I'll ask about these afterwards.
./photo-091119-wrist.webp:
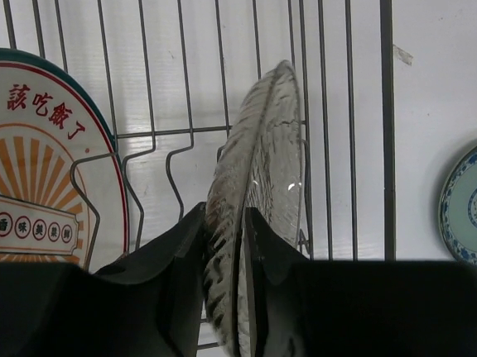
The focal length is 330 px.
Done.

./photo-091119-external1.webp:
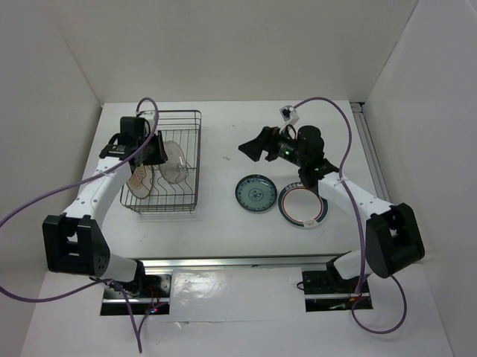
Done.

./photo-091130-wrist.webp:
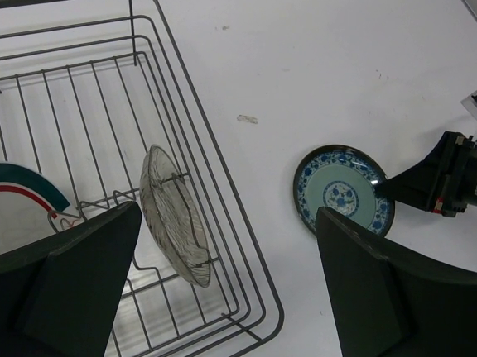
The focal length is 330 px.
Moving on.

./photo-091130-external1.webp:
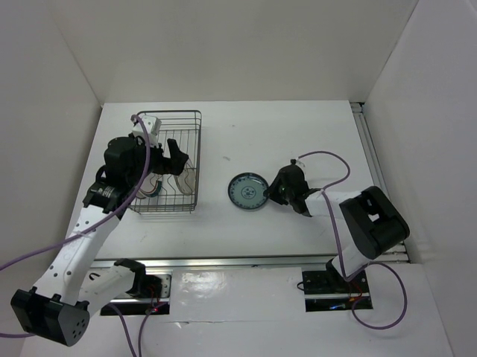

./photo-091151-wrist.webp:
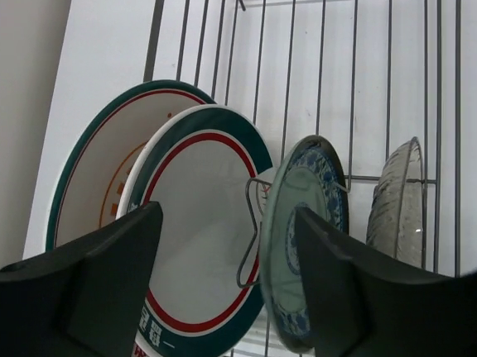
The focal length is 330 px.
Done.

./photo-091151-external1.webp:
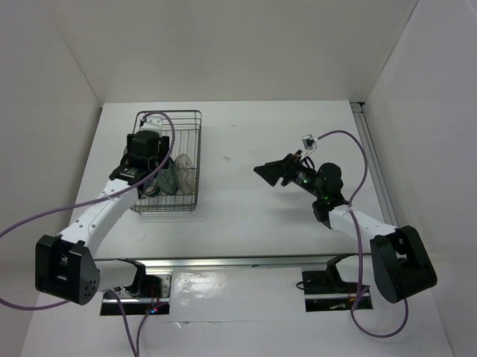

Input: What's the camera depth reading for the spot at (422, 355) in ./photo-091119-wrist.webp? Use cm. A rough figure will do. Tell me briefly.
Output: It's about 3 cm away.
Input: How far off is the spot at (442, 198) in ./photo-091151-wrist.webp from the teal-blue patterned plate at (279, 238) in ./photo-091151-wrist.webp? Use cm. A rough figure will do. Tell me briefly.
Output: Approximately 17 cm.
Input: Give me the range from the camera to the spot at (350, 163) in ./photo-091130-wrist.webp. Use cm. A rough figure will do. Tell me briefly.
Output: Roughly 47 cm from the viewpoint.
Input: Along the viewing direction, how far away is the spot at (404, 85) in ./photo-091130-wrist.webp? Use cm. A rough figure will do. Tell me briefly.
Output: Approximately 55 cm.
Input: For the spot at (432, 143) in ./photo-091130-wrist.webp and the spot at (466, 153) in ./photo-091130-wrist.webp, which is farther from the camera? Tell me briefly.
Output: Probably the spot at (432, 143) in ./photo-091130-wrist.webp.
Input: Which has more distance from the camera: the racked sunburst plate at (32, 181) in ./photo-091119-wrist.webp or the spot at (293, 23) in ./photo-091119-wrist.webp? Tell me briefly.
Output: The spot at (293, 23) in ./photo-091119-wrist.webp lies farther out.
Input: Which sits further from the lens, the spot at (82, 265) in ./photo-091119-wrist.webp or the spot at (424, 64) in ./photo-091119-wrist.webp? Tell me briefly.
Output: Farther: the spot at (424, 64) in ./photo-091119-wrist.webp
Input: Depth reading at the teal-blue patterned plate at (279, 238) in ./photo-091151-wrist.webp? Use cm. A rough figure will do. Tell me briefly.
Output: The teal-blue patterned plate at (279, 238) in ./photo-091151-wrist.webp sits about 21 cm away.
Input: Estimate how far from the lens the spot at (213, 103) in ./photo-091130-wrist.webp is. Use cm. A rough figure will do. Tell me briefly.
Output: 47 cm.
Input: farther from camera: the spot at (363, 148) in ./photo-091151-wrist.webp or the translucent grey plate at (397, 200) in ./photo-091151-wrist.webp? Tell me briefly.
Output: Farther: the spot at (363, 148) in ./photo-091151-wrist.webp
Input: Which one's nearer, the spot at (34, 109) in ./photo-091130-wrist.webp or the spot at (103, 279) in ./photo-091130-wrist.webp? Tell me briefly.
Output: That would be the spot at (103, 279) in ./photo-091130-wrist.webp.
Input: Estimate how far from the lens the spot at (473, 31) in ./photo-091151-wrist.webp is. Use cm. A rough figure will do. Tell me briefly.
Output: It's roughly 30 cm from the lens.
